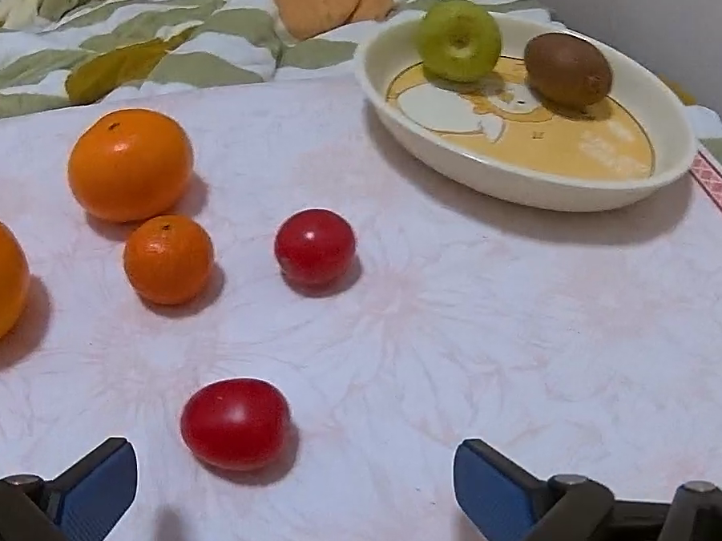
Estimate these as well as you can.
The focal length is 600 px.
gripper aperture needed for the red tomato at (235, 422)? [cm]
Approx. 4 cm.
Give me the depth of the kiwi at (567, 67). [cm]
Approx. 30 cm.
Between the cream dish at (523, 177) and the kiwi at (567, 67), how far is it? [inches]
Approx. 5 in.
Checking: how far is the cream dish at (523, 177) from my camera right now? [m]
Approx. 0.24 m.
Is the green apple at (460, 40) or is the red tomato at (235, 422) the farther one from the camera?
The green apple.
